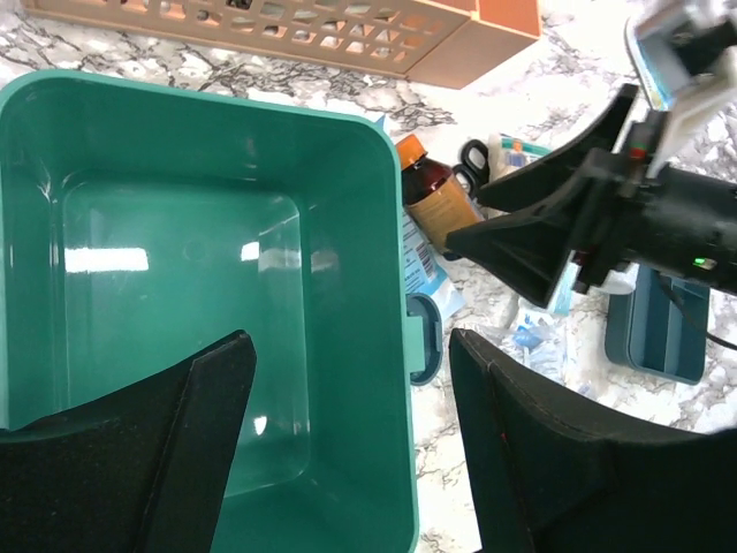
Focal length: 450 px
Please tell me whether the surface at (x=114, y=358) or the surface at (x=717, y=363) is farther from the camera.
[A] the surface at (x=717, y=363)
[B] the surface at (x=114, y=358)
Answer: A
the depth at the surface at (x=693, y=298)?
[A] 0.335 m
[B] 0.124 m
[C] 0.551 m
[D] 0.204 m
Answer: C
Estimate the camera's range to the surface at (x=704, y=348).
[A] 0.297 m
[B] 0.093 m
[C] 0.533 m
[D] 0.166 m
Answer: C
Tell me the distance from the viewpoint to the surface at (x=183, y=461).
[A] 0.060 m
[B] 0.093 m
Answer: B
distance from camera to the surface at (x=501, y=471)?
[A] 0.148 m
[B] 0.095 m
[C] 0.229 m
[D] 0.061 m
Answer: B
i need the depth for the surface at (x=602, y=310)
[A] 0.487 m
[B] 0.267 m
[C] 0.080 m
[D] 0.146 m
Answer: A
